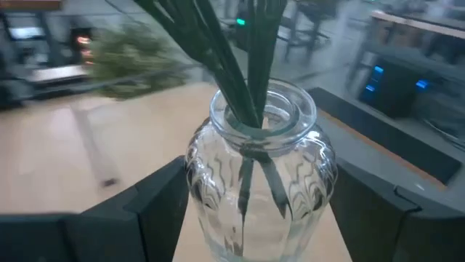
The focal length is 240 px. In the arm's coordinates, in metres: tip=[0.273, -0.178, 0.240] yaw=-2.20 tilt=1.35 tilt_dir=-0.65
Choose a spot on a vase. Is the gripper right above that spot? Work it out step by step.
Vase: pixel (262, 172)
Going straight down, the gripper lands at: (254, 170)
Gap right in the image: about -0.001 m
Gap up in the image: about -0.019 m
Image right, in the arm's axes = (cos(yaw), sin(yaw)) = (cos(-2.20), sin(-2.20)) = (-0.589, -0.808)
Image up, in the arm's axes = (-sin(yaw), cos(yaw)) = (0.808, -0.589)
Move = gap right * image right + gap up * image up = -0.001 * (-0.589, -0.808) + (-0.019) * (0.808, -0.589) = (-0.015, 0.012) m
New position = tip + move = (0.273, -0.178) + (-0.015, 0.012) = (0.258, -0.166) m
Length of the move = sqrt((-0.015)^2 + 0.012^2) = 0.019 m
Lined up (within 0.02 m)? 0.019 < 0.02, so yes
